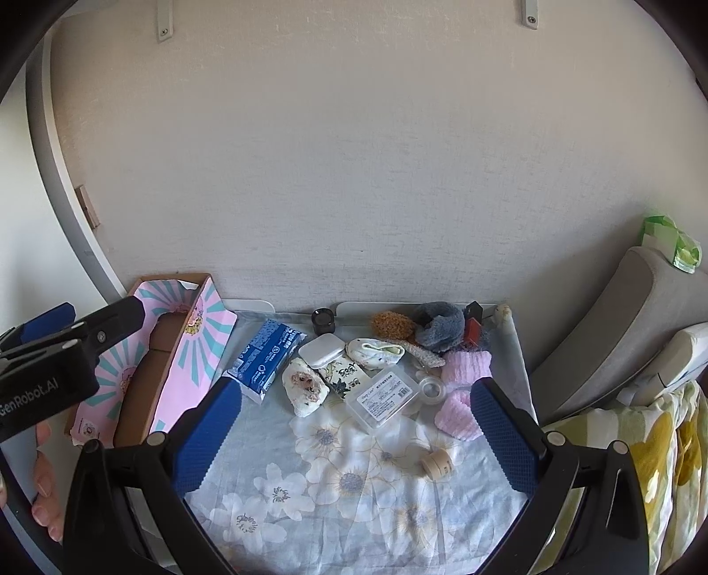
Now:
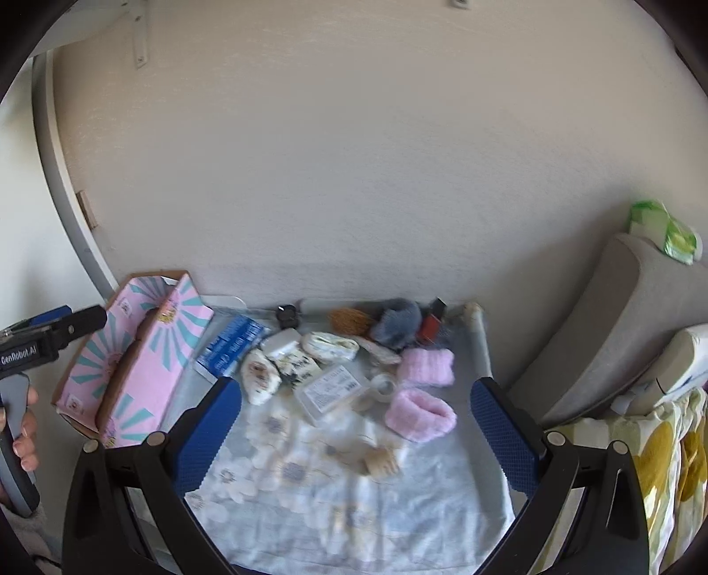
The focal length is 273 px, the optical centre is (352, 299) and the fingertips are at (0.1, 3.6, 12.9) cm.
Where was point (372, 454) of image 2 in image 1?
[429, 456]
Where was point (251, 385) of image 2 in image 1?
[298, 398]
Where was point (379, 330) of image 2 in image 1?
[429, 336]
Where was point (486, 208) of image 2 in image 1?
[526, 218]
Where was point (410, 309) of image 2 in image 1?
[456, 314]
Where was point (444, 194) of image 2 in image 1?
[492, 204]
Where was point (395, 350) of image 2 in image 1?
[438, 353]
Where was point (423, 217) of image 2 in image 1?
[471, 224]
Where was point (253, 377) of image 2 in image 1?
[300, 389]
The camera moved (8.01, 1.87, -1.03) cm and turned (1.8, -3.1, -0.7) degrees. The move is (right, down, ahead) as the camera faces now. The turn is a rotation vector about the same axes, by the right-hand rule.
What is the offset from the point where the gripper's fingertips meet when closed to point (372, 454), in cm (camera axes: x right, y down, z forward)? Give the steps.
In image 1: (429, 456)
Lens distortion: too large to triangulate
Estimated depth ≈ 28.4 cm
Right of the camera ≈ 2.3 cm
Down from the camera ≈ 18.2 cm
From the fingertips = (right, down, depth) - fingertips = (2.3, 18.2, 28.4) - (0.1, 3.6, 12.9) = (2.2, 14.6, 15.5) cm
Between the fingers? no
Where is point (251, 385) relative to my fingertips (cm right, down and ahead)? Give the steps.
In image 1: (298, 398)
Lens distortion: too large to triangulate
Estimated depth ≈ 33.8 cm
Right of the camera ≈ -13.7 cm
Down from the camera ≈ 11.7 cm
From the fingertips = (right, down, depth) - fingertips = (-13.7, 11.7, 33.8) - (0.1, 3.6, 12.9) = (-13.8, 8.1, 20.9) cm
Between the fingers? no
